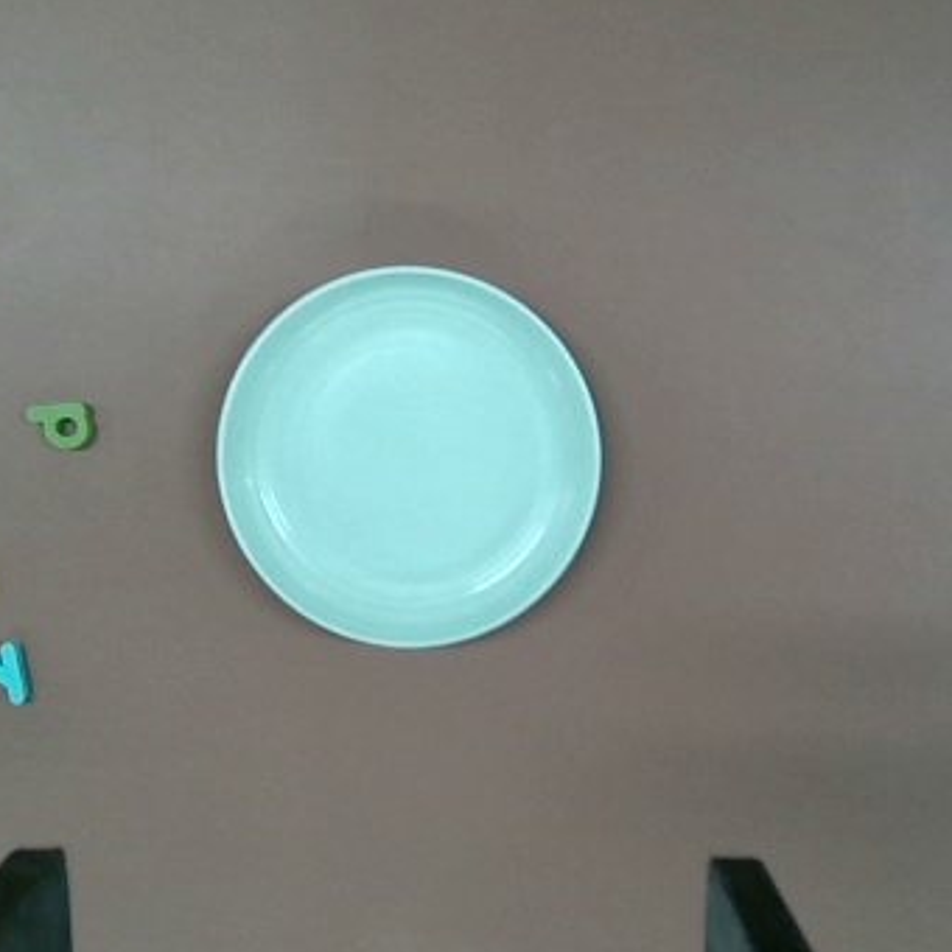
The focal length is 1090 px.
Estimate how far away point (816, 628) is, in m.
0.60
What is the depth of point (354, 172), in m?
0.57
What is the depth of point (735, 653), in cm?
60.1
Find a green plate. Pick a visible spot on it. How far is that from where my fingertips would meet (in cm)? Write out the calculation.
Where the fingertips would meet: at (397, 880), depth ≈ 16.4 cm
Green plate: at (413, 457), depth ≈ 58.5 cm
Ahead = object depth - fingertip depth = 58.5 - 16.4 = 42.1 cm
Right of the fingertips ≈ -1.9 cm
Down from the fingertips ≈ -7.5 cm
Distance = √(ahead² + right² + down²) = √(42.1² + (-1.9)² + (-7.5)²) = 42.8 cm
